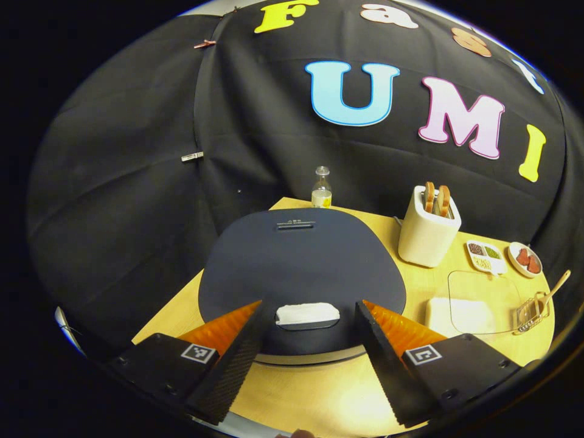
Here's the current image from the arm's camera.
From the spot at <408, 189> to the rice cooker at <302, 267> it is 597 mm.
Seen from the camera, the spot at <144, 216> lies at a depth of 590 mm.
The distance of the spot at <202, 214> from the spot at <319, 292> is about 837 mm.
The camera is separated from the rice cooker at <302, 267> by 197 mm.
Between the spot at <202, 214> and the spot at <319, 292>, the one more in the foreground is the spot at <319, 292>.
